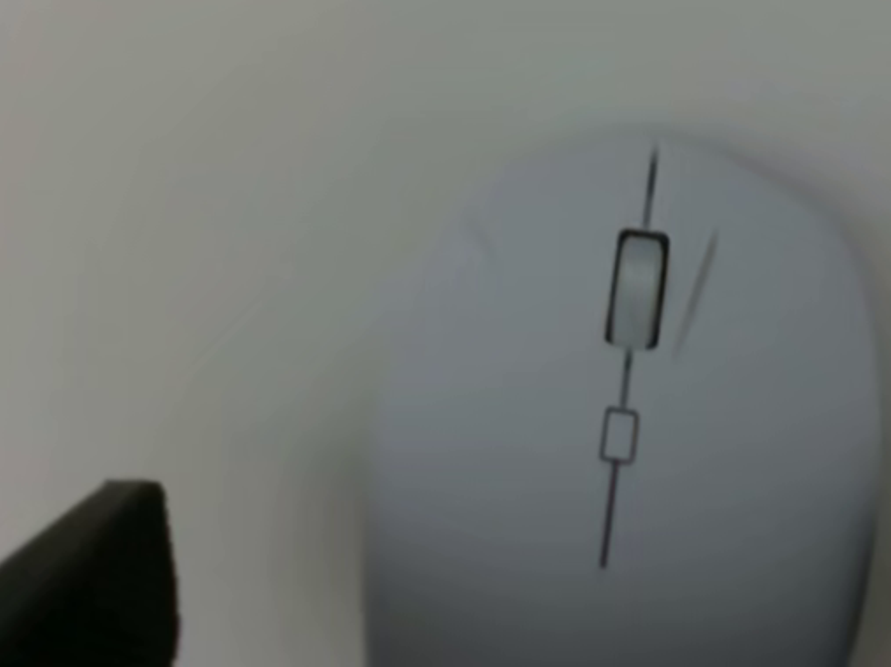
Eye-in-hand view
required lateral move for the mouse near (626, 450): right
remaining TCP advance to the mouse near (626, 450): 20 mm
